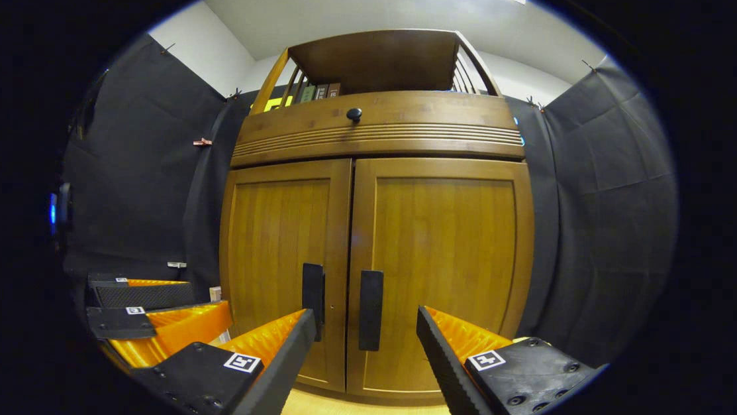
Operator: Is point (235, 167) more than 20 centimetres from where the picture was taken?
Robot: Yes.
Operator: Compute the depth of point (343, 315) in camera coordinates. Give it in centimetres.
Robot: Point (343, 315) is at a depth of 28.4 centimetres.
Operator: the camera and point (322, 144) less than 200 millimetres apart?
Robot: No.
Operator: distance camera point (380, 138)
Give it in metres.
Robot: Point (380, 138) appears at a camera distance of 0.322 metres.
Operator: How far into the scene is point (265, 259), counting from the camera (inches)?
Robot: Looking through the camera, point (265, 259) is about 12.8 inches away.
